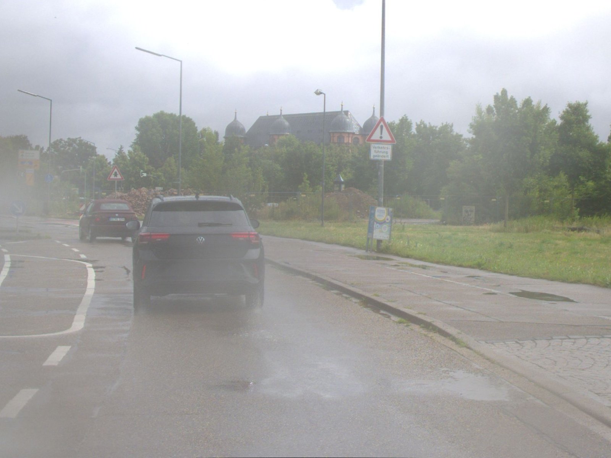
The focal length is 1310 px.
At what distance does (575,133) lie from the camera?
242 feet

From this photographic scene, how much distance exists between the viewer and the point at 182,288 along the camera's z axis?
54.7 feet

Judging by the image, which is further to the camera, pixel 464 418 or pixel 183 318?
pixel 183 318

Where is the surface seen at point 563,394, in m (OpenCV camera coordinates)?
(1.99, 1.27, 10.12)

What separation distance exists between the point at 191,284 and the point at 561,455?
9.23 m

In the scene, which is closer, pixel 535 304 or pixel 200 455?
pixel 200 455

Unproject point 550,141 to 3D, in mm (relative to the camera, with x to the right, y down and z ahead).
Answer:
(11947, -4262, 63893)

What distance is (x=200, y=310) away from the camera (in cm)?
1669

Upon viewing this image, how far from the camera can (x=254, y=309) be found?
17.2 m

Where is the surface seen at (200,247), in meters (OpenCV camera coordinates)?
(-1.33, 0.23, 16.58)

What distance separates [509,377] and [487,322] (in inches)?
149

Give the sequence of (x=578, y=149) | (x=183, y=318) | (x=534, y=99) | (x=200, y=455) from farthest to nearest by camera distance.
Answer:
(x=578, y=149) > (x=534, y=99) > (x=183, y=318) > (x=200, y=455)

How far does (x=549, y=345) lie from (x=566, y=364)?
1.18 meters

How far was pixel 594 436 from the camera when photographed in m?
8.31

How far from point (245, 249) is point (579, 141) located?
59.7 m

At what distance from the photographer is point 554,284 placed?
70.1 feet

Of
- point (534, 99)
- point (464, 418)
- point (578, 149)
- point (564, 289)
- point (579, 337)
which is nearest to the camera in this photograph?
point (464, 418)

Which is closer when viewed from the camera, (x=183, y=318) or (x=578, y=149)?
(x=183, y=318)

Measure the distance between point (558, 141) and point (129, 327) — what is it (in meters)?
50.2

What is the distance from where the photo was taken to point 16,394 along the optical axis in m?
10.0

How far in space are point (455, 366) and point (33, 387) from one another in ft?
12.8

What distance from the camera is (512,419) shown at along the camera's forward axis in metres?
8.97

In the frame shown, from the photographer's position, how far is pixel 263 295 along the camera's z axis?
16720 mm
